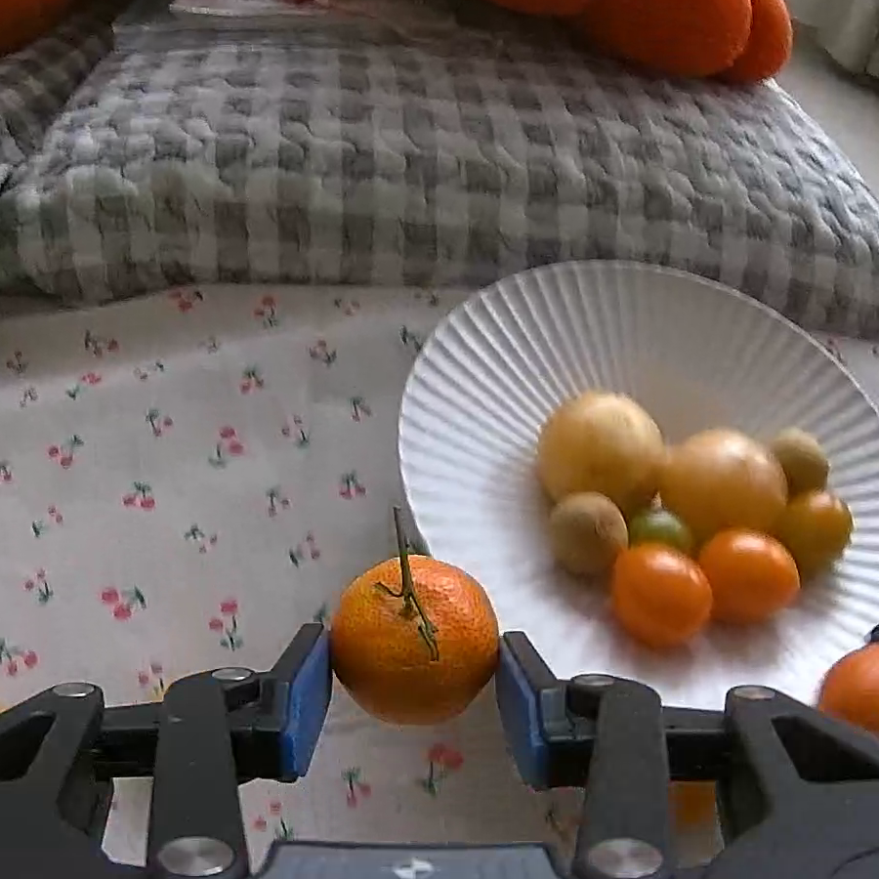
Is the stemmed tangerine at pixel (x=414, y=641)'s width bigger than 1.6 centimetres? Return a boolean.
True

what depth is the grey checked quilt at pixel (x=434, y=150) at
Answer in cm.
Approx. 33.1 centimetres.

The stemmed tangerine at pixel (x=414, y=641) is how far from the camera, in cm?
Approx. 13.9 centimetres.

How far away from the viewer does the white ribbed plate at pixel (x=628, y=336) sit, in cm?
Approx. 31.1 centimetres.

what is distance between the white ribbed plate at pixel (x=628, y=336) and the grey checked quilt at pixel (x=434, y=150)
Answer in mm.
Approx. 131 millimetres.

